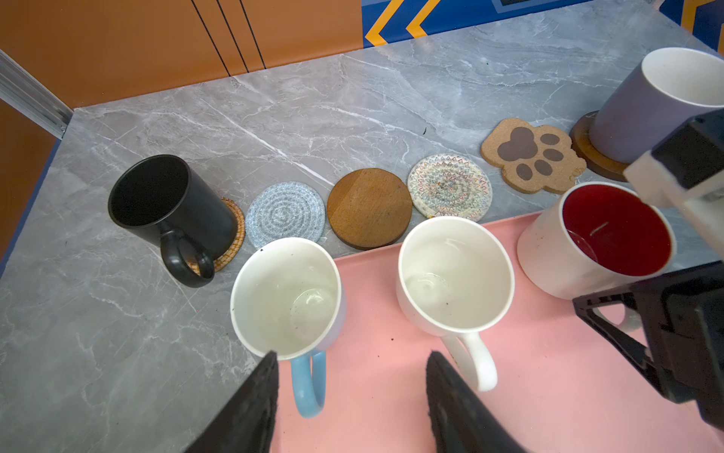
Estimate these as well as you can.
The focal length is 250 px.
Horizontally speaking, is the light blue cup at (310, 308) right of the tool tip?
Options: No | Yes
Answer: No
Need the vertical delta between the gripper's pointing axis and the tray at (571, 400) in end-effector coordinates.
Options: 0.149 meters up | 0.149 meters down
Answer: 0.149 meters down
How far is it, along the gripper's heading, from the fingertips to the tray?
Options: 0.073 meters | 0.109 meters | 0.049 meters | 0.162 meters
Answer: 0.073 meters
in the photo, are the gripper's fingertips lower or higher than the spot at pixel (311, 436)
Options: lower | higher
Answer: higher
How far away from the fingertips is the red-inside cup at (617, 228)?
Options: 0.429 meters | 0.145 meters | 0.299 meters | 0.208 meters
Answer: 0.299 meters
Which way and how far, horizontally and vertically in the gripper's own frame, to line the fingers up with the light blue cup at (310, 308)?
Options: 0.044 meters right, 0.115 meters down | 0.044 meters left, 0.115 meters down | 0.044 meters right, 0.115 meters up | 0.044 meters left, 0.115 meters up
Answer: 0.044 meters left, 0.115 meters down
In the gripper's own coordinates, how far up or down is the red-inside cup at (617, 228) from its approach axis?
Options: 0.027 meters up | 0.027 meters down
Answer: 0.027 meters down
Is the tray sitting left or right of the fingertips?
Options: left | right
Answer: right
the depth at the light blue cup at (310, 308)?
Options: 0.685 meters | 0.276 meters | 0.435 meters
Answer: 0.276 meters
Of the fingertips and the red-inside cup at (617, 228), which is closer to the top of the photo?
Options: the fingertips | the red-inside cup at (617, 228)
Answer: the red-inside cup at (617, 228)
